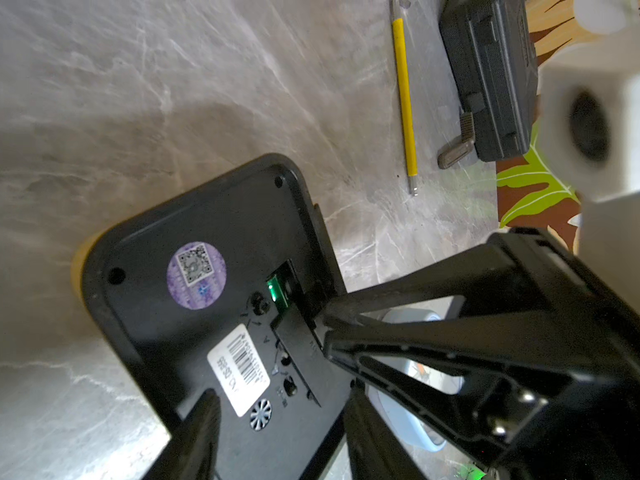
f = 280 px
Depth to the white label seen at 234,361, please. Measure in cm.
11.4 cm
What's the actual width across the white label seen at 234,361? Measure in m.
0.019 m
